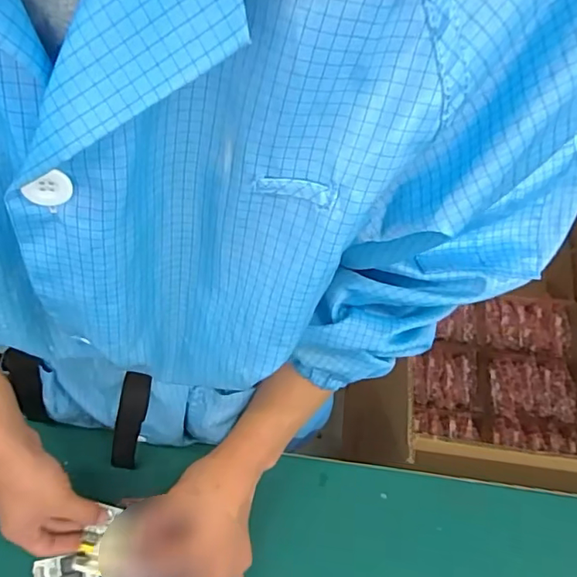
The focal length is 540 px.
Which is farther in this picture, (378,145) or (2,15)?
(378,145)

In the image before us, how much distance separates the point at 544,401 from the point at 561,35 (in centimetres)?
84.9

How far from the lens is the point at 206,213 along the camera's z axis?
0.265m

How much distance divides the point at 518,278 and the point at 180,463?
0.397 meters

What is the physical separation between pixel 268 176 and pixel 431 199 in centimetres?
8.2

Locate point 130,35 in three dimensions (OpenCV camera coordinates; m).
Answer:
(-0.050, -0.078, 0.168)

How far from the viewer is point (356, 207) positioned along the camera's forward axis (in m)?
0.228

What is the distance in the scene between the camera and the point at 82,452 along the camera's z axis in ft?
1.851

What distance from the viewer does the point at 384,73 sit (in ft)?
0.681

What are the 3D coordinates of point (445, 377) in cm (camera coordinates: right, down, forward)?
(25.9, 15.4, 94.5)

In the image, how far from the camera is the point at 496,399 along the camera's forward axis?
36.87 inches

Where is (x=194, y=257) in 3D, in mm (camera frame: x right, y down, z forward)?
(-52, -16, 290)

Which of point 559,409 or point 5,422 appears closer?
point 5,422

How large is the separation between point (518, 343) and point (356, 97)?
889 mm

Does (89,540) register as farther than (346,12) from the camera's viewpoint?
Yes

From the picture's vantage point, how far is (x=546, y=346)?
3.261ft

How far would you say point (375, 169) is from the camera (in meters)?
0.220

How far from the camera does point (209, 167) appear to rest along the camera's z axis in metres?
0.246

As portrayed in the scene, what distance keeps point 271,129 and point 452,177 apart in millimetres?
92

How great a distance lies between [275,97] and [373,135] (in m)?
0.040

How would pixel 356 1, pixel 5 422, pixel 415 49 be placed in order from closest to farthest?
pixel 356 1
pixel 415 49
pixel 5 422

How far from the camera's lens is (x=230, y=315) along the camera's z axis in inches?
11.49

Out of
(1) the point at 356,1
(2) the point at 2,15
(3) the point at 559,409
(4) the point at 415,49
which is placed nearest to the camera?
(2) the point at 2,15
